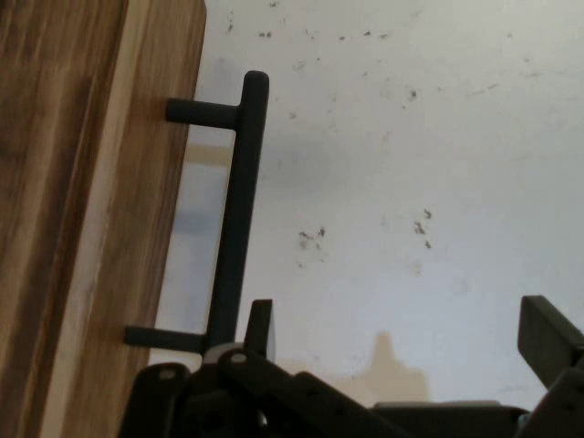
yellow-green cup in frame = False.
